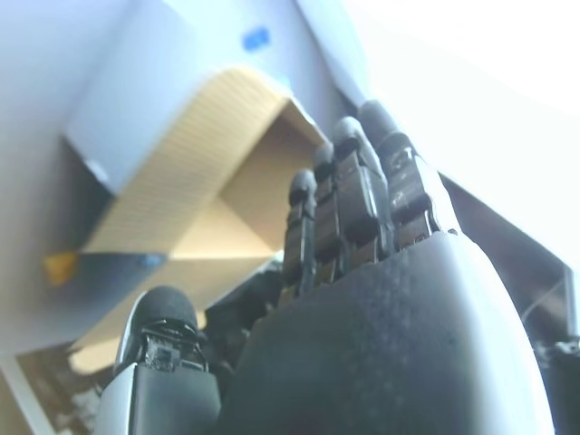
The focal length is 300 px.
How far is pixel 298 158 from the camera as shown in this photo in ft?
1.243

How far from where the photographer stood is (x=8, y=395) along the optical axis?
21.00 inches

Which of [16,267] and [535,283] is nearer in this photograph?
[16,267]

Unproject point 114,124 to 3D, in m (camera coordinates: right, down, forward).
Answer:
(-0.153, -0.083, 0.231)

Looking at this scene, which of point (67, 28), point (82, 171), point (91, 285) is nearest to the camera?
point (67, 28)

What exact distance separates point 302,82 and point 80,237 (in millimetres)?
359

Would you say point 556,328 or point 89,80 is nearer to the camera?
point 89,80

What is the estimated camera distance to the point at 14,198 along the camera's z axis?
266 mm

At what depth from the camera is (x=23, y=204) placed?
0.905ft

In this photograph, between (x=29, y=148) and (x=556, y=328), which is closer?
(x=29, y=148)

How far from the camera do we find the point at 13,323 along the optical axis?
35.9 cm

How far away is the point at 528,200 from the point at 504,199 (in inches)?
1.46

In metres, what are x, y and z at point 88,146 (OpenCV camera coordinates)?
(-0.181, -0.069, 0.241)

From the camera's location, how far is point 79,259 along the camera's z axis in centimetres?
37.0

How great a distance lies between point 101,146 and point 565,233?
1.711 ft

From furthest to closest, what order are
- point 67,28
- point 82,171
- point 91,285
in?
1. point 91,285
2. point 82,171
3. point 67,28

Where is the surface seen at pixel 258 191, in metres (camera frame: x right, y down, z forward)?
(-0.069, -0.053, 0.399)

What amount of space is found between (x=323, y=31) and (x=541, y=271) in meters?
0.462

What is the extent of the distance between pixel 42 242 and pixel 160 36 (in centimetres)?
25.5

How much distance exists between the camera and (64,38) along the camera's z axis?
21.7 centimetres

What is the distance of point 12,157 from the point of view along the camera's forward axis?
243 mm

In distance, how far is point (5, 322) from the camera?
13.72 inches

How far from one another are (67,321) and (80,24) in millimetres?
400
